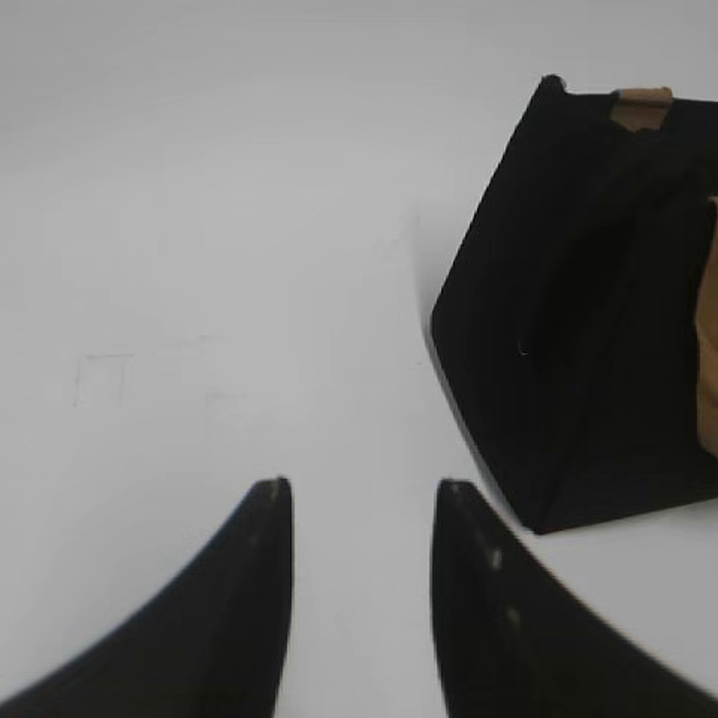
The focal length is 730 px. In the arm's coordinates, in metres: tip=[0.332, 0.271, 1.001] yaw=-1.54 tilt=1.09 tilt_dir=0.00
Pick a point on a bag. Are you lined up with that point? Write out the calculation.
Bag: at (590, 328)
Going straight down, the gripper lands: below the image
Gap right in the image ≈ 0.102 m
Gap up in the image ≈ 0.154 m
Image right, in the arm's axes = (cos(yaw), sin(yaw)) = (cos(-1.54), sin(-1.54)) = (0.031, -1.000)
Image up, in the arm's axes = (-sin(yaw), cos(yaw)) = (1.000, 0.031)
Move = gap right · image right + gap up · image up = 0.102 · (0.031, -1.000) + 0.154 · (1.000, 0.031) = (0.157, -0.097) m
Goal = tip + move = (0.332, 0.271) + (0.157, -0.097) = (0.489, 0.174) m
Distance to move = √(0.157² + (-0.097)²) = 0.185 m
Lined up (within 0.02 m)? 0.185 ≥ 0.02, so no
